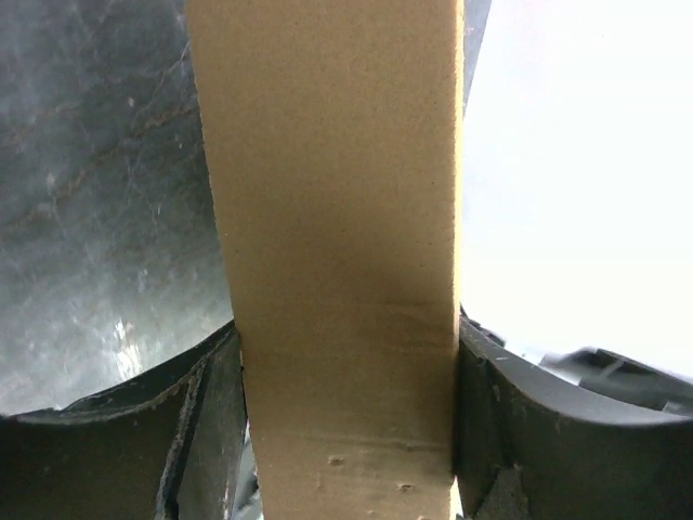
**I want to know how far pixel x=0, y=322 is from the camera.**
135 mm.

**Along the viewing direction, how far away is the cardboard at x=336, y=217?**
102 mm.

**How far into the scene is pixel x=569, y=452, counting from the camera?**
57 mm.

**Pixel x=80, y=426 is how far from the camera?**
52 mm.

